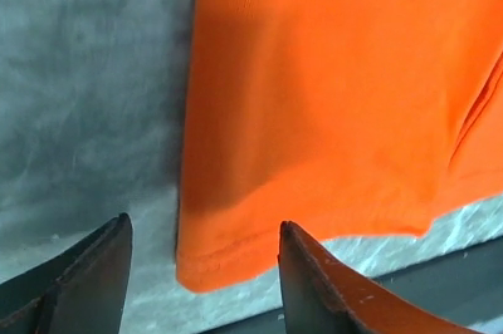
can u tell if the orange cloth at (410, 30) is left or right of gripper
To grasp the orange cloth at (410, 30), the jaws have to slide right.
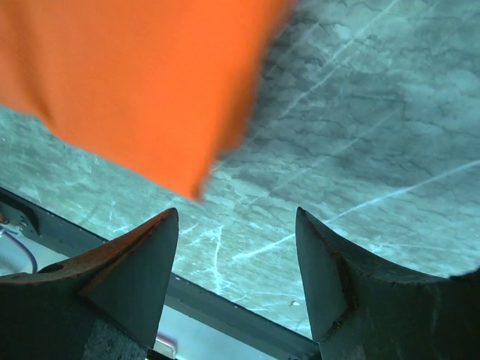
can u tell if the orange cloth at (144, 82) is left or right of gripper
To grasp the orange cloth at (144, 82), the jaws have to slide left.
